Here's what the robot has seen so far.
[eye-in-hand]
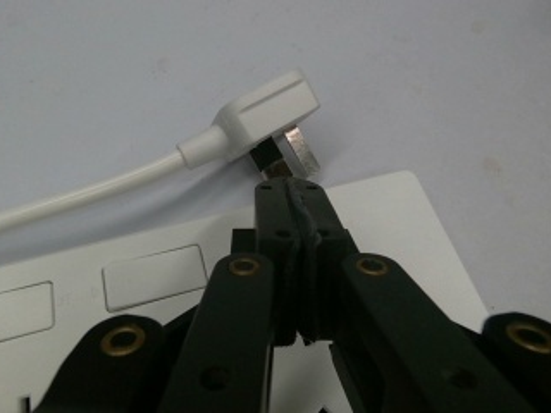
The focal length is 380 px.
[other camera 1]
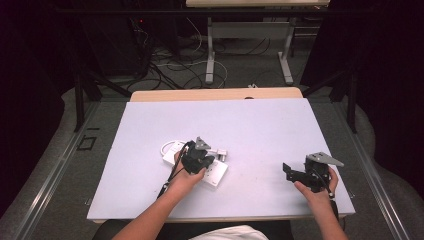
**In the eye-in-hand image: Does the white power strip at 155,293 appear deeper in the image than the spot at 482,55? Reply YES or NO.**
NO

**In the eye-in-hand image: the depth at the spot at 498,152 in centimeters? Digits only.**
16.7

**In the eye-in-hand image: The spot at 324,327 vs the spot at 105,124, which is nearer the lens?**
spot at 324,327

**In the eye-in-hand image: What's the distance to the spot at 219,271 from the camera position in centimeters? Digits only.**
7.1

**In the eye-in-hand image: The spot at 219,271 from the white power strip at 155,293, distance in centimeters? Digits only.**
4.4

